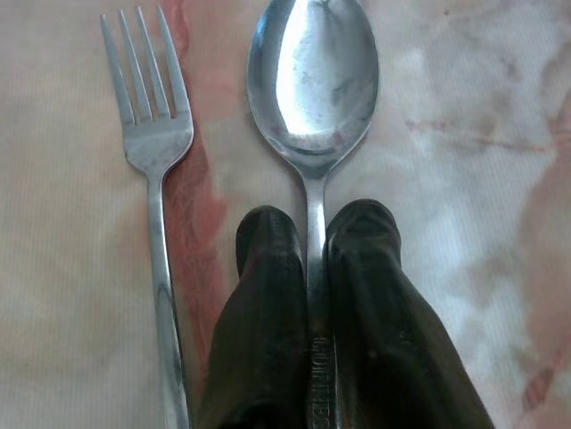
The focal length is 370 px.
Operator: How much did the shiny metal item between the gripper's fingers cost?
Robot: I can't tell its price from the photo.
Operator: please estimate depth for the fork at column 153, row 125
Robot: 11.6 centimeters.
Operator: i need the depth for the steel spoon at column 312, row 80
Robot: 11.1 centimeters.
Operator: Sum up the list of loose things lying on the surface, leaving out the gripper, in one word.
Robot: Cutlery
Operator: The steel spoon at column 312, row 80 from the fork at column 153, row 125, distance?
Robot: 5.3 centimeters.
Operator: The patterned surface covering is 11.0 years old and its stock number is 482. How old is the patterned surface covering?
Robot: 11.0 years
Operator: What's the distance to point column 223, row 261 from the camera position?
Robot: 10.5 centimeters.
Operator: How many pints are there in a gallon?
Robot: 8 pints
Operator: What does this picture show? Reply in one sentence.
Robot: Two black gripper fingers are on either side of a metal spoon's handle, with a metal fork to the left, on a surface patterned in pale and reddish colours.
